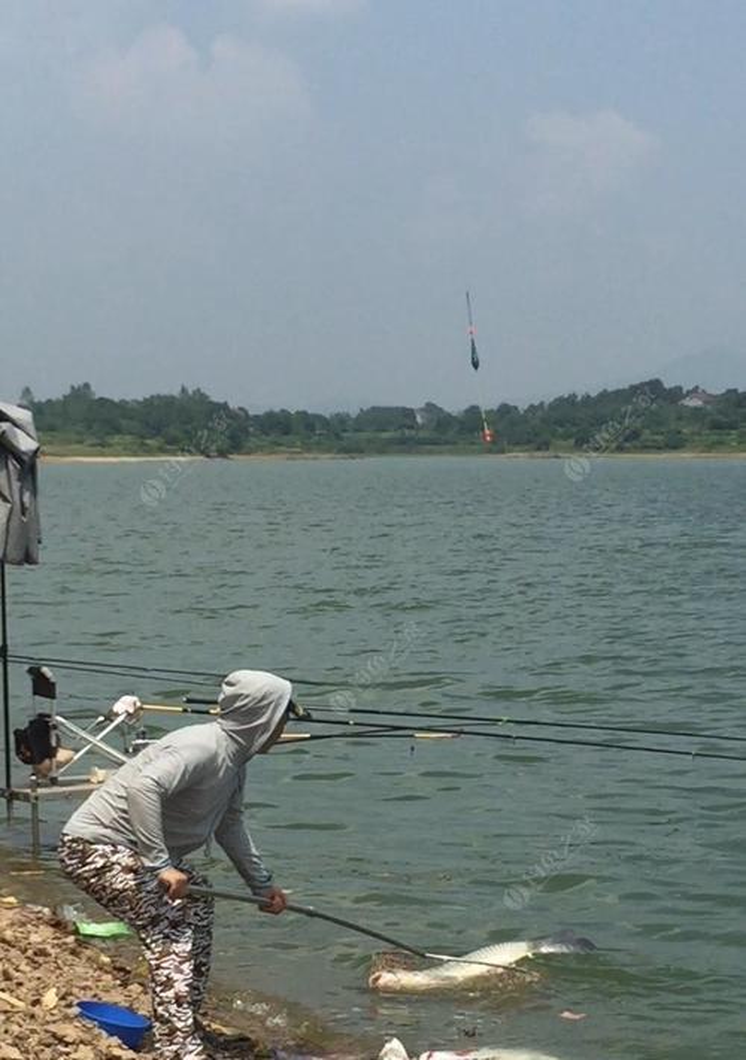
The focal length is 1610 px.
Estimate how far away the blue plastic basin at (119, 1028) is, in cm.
734.2
